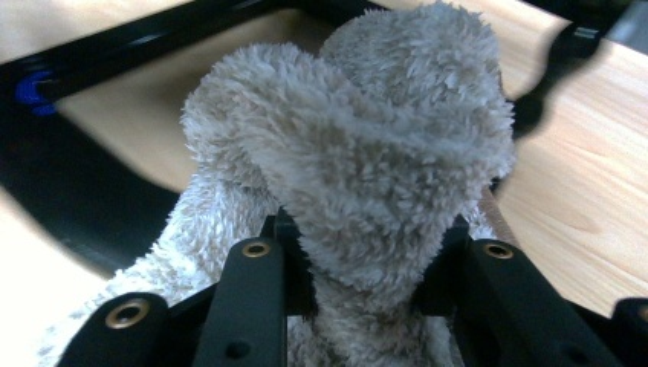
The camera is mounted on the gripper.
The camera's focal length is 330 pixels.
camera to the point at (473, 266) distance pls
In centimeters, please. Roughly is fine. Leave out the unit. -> 7
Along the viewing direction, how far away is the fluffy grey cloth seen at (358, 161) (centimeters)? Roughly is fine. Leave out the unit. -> 7
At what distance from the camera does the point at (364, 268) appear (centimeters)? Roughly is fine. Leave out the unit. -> 7
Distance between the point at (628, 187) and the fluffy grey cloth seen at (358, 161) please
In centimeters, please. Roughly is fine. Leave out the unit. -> 20
